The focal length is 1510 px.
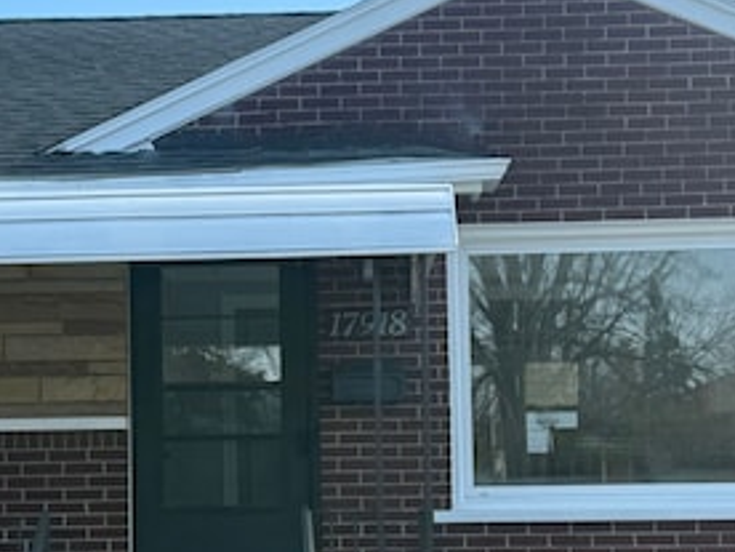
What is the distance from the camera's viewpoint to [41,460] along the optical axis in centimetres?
789

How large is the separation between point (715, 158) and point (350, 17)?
80.4 inches

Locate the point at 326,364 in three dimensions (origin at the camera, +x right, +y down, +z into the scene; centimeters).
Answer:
(-22, 46, 794)

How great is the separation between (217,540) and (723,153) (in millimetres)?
3335

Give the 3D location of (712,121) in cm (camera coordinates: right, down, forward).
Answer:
(178, -79, 814)

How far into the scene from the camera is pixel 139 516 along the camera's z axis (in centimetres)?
800

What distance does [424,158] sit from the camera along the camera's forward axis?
775 centimetres

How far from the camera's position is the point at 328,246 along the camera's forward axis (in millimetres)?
6634

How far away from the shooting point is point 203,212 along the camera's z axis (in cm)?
674

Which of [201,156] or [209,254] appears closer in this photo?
[209,254]

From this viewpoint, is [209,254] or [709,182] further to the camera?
[709,182]

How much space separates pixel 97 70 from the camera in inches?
402

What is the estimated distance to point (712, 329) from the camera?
816 centimetres

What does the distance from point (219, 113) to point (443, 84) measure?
1.20 m

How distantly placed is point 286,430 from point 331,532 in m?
0.62

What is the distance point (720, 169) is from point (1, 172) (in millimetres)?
3767

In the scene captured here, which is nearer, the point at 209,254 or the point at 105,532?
the point at 209,254

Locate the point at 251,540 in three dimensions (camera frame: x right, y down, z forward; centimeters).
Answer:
(-62, 141, 804)

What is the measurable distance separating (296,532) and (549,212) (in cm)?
215

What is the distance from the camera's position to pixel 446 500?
782 cm

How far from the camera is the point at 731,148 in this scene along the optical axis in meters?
8.13
